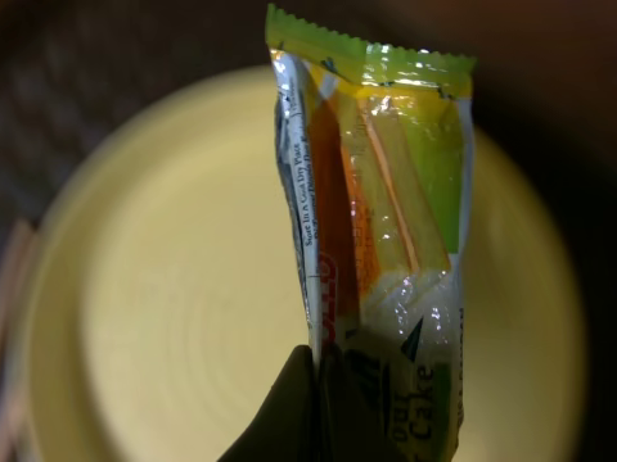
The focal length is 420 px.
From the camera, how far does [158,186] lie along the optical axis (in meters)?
0.145

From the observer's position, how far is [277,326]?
14.7cm

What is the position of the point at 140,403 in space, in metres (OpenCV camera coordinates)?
(-0.057, 0.059, 0.141)

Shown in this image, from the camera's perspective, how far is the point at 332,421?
6.5 centimetres

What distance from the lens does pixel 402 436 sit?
9.2 cm

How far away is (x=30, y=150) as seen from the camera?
15.6cm

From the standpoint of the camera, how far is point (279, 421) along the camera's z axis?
0.065 m

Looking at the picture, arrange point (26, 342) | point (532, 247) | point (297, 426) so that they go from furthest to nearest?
point (532, 247) → point (26, 342) → point (297, 426)

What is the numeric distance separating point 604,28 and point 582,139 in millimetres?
52

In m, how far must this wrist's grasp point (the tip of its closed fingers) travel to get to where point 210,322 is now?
0.062

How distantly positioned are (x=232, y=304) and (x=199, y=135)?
60 mm

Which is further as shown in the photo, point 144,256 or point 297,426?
point 144,256

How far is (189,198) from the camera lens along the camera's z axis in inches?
5.79

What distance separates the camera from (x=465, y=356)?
6.03 inches

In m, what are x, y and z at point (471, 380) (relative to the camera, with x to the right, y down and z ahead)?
(0.060, 0.055, 0.152)

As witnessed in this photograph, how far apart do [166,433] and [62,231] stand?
0.076 m

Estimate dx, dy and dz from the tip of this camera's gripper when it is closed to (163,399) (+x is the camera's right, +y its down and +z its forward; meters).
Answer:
(-0.050, 0.023, 0.047)

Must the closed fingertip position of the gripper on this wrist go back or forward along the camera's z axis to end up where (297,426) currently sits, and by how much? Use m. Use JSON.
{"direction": "back", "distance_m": 0.033}

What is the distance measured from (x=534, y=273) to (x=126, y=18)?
18.6 cm

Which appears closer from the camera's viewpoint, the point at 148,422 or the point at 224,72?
the point at 148,422

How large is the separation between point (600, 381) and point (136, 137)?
18.9 cm

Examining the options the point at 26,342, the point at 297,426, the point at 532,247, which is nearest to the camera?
the point at 297,426

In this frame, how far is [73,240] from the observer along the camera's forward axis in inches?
5.49

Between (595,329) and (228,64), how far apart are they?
17.5cm

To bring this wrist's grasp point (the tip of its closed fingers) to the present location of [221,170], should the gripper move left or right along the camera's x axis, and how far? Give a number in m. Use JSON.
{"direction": "left", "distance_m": 0.031}

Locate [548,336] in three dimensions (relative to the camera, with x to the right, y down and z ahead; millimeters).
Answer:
(89, 39, 154)

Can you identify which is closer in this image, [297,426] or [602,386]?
[297,426]
